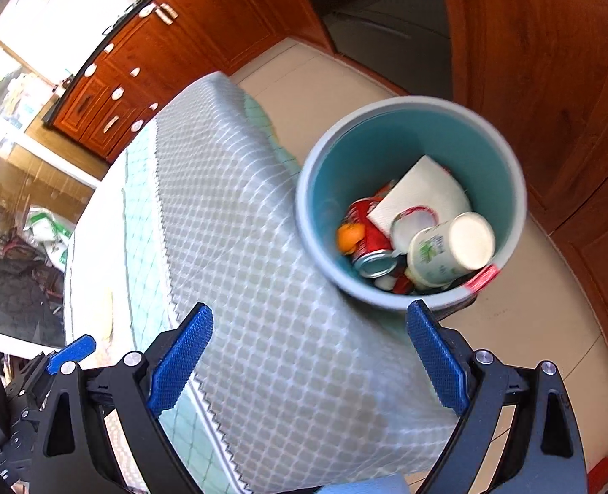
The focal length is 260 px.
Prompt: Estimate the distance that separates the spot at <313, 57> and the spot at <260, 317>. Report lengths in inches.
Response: 50.6 in

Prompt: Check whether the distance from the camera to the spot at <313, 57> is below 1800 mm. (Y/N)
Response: Y

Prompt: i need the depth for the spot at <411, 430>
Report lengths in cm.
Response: 12.7 cm

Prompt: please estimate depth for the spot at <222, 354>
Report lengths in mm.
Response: 188 mm

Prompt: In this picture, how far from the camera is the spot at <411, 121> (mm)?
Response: 271 mm

